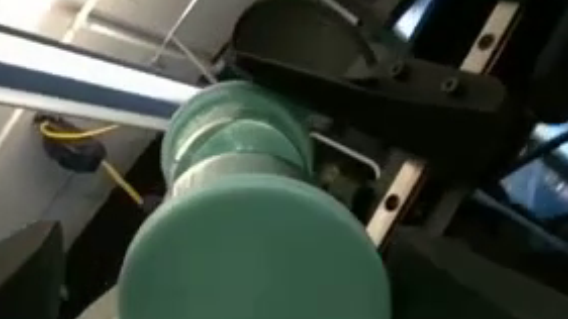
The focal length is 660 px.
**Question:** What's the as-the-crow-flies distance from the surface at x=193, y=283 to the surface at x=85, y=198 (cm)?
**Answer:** 297.5 centimeters

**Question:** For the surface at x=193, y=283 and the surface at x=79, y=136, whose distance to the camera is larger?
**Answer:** The surface at x=79, y=136

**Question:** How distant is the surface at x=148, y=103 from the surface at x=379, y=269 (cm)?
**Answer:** 156.5 centimeters

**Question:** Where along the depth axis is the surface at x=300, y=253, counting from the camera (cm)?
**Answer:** 10.5 centimeters

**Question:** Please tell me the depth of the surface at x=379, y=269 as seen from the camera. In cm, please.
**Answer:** 10.7 centimeters

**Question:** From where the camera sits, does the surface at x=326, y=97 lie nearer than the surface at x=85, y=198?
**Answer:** Yes

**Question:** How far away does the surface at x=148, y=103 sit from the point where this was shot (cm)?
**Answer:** 162.2 centimeters

